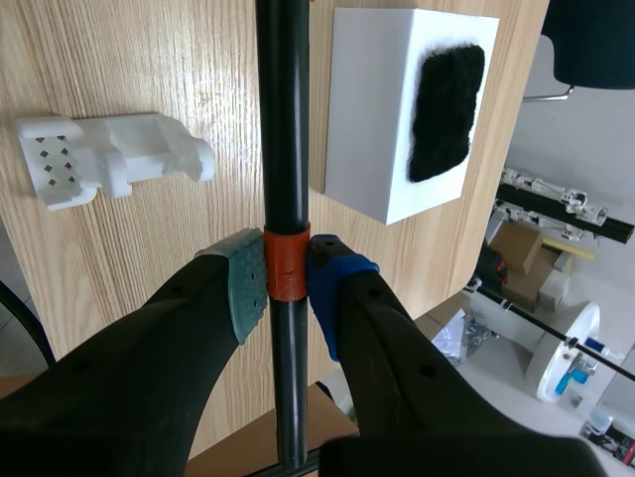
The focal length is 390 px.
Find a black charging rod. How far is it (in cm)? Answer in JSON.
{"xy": [284, 150], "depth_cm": 10.5}
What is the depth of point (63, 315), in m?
0.258
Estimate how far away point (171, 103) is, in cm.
24.8
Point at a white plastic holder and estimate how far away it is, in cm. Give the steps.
Position in the image: (109, 159)
Endpoints: (26, 165), (210, 146)
Size in the image = √((210 - 26)² + (165 - 146)²) = 185 px
Physical size ≈ 9.8 cm
Distance = focal length · physical size / size in the image = 390 · 9.8 / 185 = 20.7 cm
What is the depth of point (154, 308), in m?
0.078
